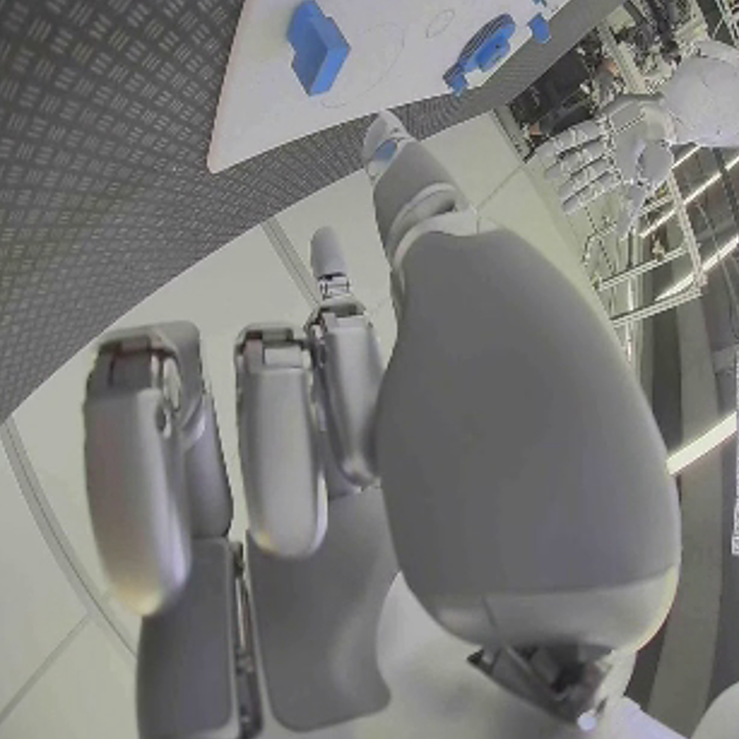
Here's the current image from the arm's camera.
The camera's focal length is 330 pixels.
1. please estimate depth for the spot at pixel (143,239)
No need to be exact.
7 in
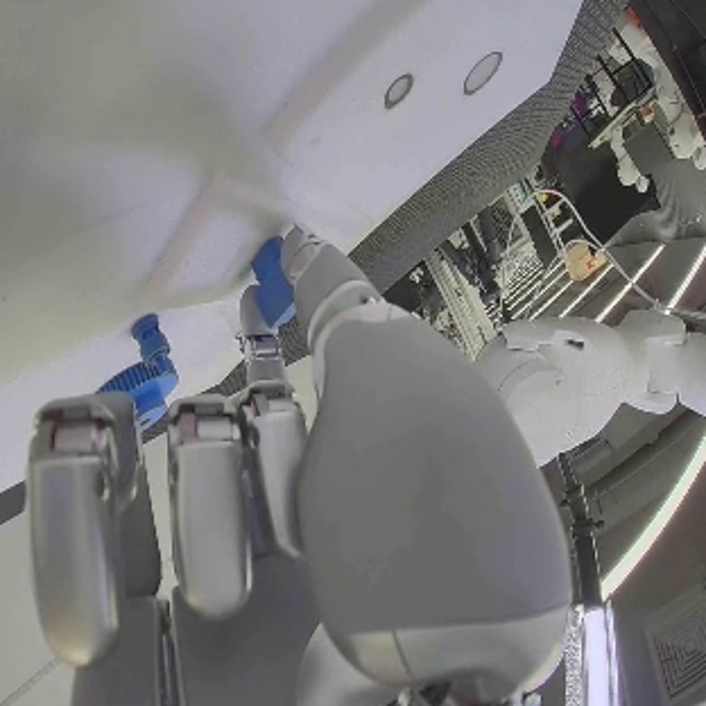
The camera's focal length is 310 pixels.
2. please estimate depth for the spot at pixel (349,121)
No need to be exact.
4 in
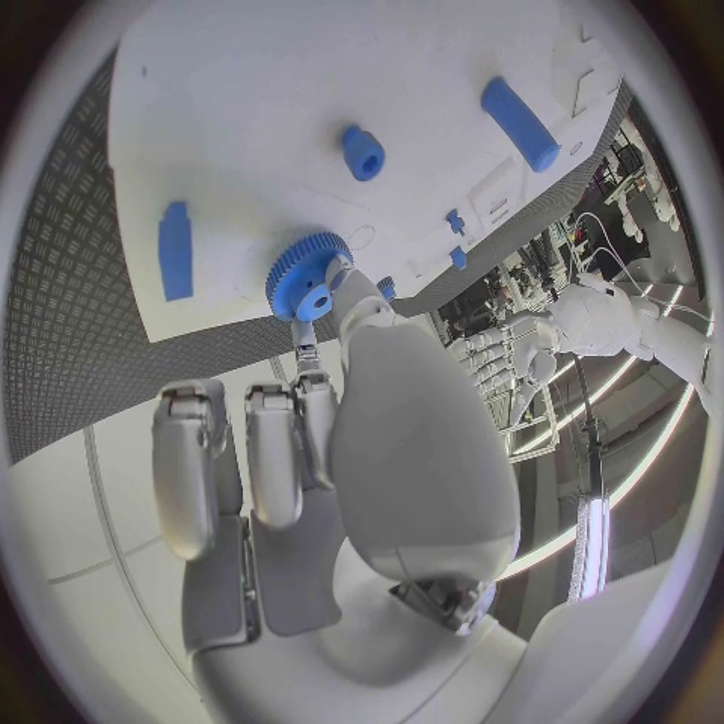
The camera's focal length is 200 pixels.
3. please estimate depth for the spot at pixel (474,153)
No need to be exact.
4 in
